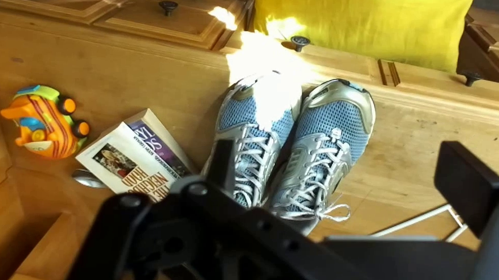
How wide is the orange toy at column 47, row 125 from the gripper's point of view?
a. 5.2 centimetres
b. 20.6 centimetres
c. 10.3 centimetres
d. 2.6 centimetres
c
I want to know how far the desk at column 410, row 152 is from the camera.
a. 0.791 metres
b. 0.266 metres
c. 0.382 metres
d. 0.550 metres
d
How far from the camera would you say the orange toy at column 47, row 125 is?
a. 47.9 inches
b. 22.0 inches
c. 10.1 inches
b
